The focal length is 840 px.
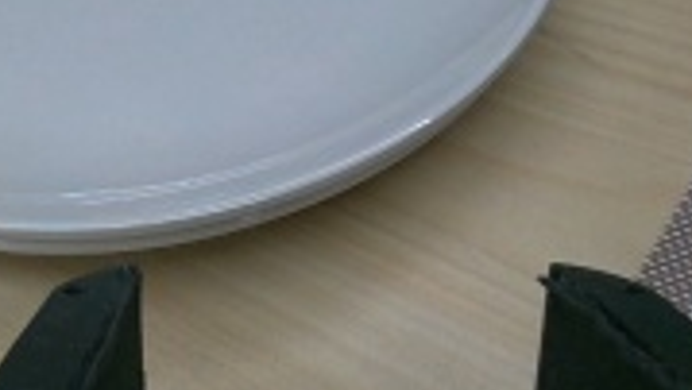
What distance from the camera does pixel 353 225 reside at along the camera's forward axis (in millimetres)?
181

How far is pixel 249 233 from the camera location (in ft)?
0.594

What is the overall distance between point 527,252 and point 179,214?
7.1 centimetres

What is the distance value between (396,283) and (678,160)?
0.225 feet

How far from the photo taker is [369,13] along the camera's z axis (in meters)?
0.222

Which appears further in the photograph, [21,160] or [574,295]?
[21,160]

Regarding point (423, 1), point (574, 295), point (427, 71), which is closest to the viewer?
point (574, 295)

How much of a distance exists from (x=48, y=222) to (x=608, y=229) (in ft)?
0.367

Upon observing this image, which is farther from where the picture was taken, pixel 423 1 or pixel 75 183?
pixel 423 1

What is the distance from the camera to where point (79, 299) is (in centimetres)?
8.4

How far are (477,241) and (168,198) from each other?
6.4cm

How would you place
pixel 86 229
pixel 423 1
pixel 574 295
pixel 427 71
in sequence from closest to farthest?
pixel 574 295 → pixel 86 229 → pixel 427 71 → pixel 423 1

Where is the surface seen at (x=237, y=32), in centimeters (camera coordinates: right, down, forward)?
(-2.9, -4.2, 22.1)

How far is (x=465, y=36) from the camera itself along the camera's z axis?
200mm

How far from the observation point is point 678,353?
0.253ft

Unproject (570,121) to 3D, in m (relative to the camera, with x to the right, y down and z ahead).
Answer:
(0.050, -0.016, 0.198)

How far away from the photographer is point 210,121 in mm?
199

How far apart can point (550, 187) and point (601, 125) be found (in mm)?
23

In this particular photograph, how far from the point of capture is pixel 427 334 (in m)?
0.162

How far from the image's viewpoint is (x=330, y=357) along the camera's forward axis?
0.524ft

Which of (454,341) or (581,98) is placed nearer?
(454,341)

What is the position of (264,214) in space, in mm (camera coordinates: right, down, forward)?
(-16, 4, 160)

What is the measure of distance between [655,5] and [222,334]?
14.0cm
